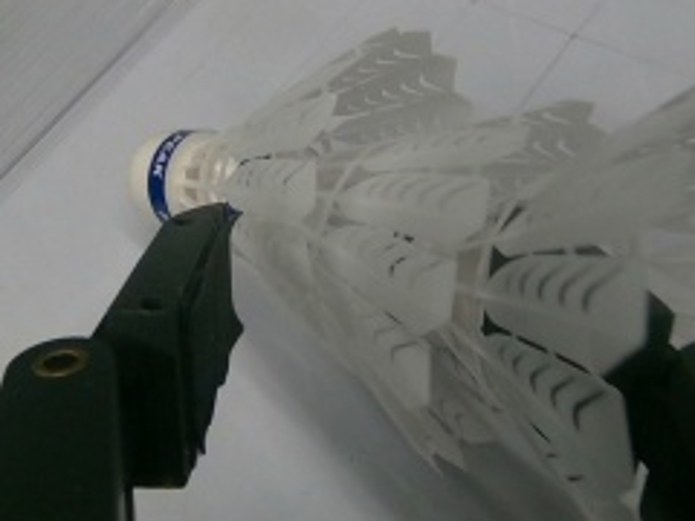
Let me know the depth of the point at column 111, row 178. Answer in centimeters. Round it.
18 centimeters

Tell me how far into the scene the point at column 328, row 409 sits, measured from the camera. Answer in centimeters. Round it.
14 centimeters

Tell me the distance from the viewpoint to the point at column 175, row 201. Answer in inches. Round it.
6 inches

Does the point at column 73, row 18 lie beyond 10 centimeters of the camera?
yes

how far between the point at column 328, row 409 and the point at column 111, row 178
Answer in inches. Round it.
4 inches

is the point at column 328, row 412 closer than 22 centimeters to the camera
yes

